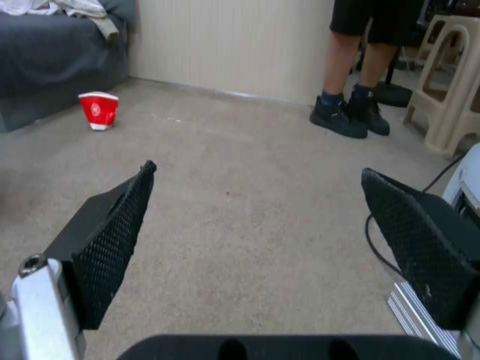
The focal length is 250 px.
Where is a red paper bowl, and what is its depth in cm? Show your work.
Pixel: (100, 105)
Opposite edges: (83, 109), (116, 112)
Size in pixels = sqrt((116 - 83)^2 + (112 - 109)^2) = 33 px
True size ≈ 12.4 cm
Distance = focal length * true size / size in pixels = 250 * 12.4 / 33 = 93.9 cm
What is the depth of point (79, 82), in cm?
112.1
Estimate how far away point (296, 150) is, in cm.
96.9
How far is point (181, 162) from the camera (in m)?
0.83
